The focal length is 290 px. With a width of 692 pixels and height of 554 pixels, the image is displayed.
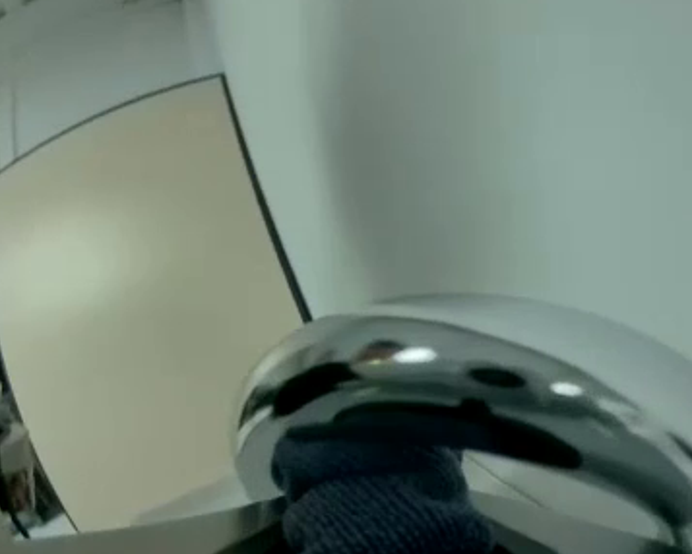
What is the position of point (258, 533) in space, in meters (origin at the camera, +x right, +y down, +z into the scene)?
(-0.025, 0.063, 0.057)

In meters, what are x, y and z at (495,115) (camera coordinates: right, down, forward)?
(0.068, -0.082, 0.126)

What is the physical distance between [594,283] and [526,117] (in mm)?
80

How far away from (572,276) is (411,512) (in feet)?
0.396

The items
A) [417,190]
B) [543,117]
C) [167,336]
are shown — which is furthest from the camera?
[167,336]

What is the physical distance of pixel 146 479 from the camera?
1.954 feet

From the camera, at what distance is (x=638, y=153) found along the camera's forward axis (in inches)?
2.84

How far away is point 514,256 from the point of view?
0.458 ft

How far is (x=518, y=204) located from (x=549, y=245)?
26 millimetres

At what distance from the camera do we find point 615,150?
8.0cm

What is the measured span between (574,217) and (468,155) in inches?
2.73

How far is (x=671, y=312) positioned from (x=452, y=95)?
150 mm

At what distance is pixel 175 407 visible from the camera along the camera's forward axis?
2.249 feet

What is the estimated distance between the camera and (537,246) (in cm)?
12.5

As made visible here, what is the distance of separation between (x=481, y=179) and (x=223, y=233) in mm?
779

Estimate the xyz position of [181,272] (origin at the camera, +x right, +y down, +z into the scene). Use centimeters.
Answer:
(-44.1, -2.5, 76.8)

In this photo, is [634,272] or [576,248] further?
[576,248]

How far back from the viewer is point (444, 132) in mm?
162

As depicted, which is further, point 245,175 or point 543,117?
point 245,175

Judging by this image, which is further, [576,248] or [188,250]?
[188,250]

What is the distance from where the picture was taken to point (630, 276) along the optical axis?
84 millimetres

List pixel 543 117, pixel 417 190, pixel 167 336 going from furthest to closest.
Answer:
1. pixel 167 336
2. pixel 417 190
3. pixel 543 117

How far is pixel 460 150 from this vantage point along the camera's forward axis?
0.508 ft
